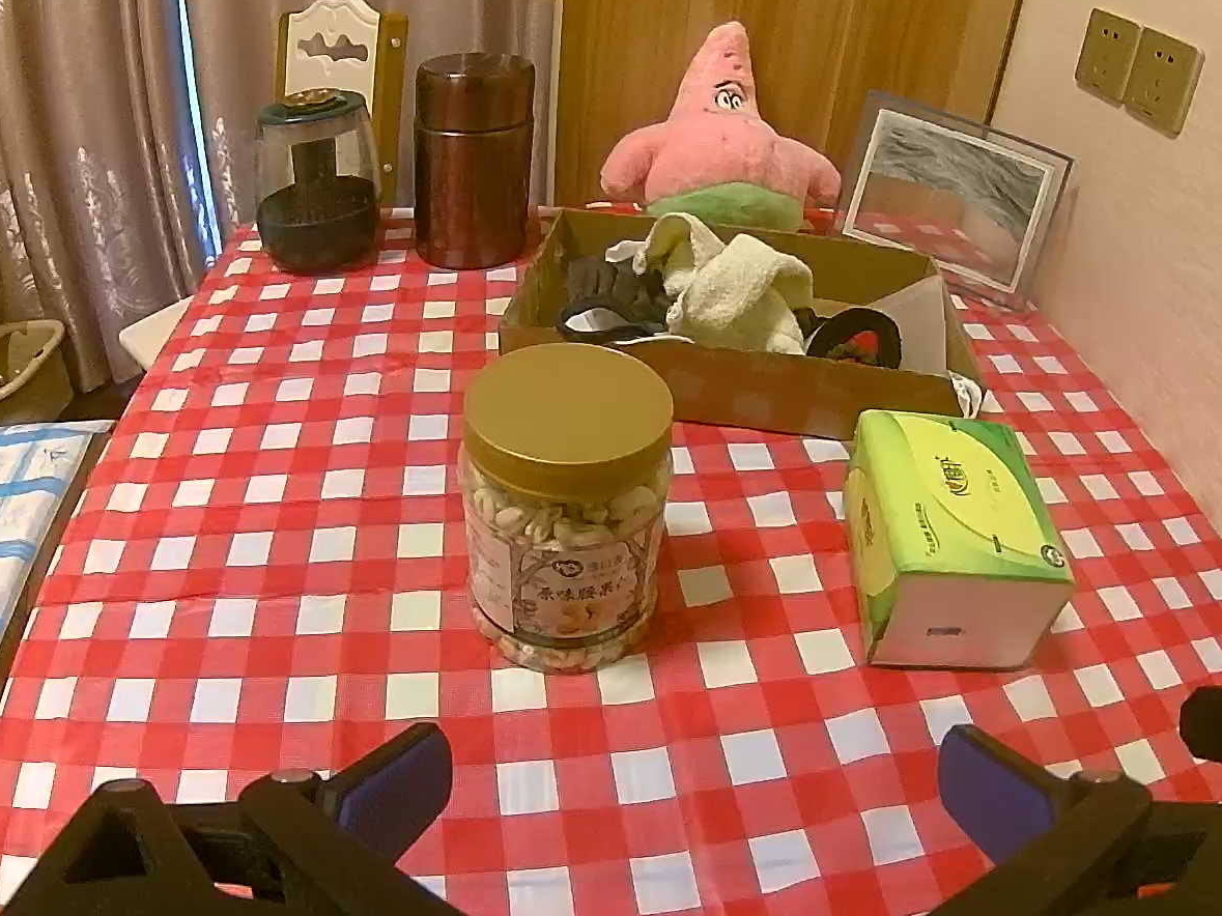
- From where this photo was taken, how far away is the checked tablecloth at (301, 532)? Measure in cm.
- ~43 centimetres
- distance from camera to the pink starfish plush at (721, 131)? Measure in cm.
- ~64 centimetres
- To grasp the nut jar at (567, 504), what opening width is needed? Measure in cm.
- ~9 centimetres
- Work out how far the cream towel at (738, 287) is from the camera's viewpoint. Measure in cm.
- ~50 centimetres
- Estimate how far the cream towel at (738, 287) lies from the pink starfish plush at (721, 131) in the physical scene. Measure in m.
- ~0.26 metres
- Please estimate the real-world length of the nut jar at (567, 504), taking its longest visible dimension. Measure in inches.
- ~6 inches
